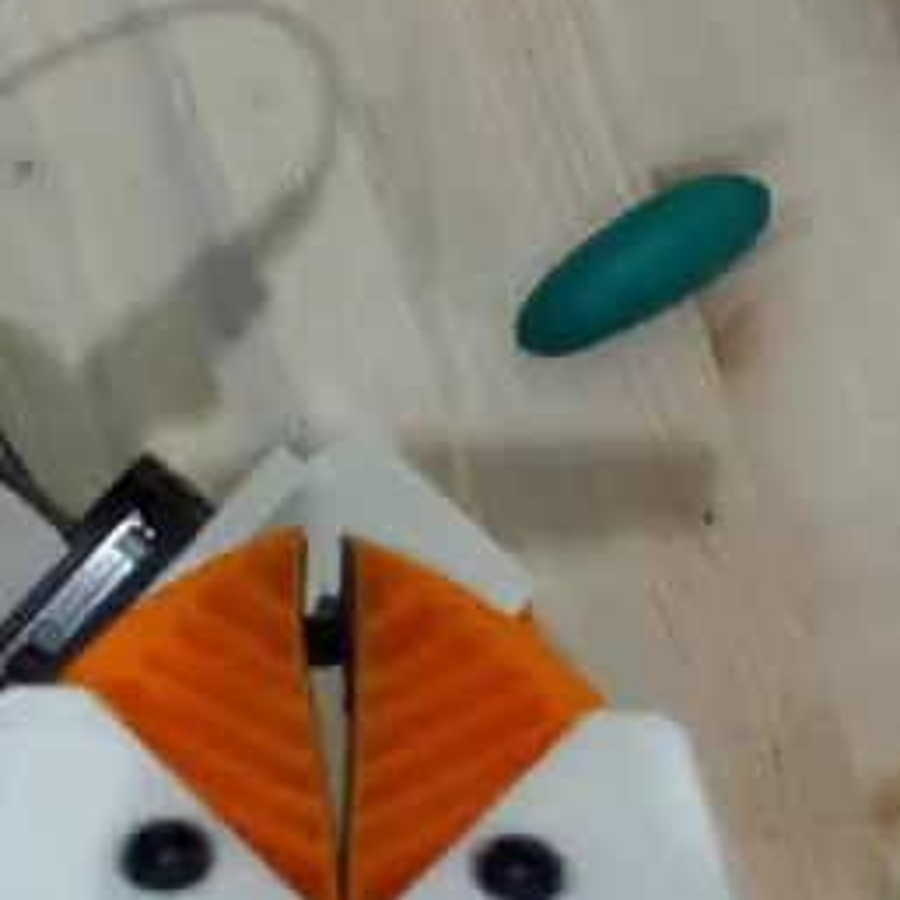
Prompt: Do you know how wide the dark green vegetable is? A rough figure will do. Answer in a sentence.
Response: From the image, the width of the dark green vegetable is estimated at 35 mm.

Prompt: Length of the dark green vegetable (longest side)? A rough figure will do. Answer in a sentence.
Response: The estimate for the length of the dark green vegetable is 92 mm.

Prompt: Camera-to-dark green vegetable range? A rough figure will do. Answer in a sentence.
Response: The dark green vegetable lies at roughly 406 mm from the camera.

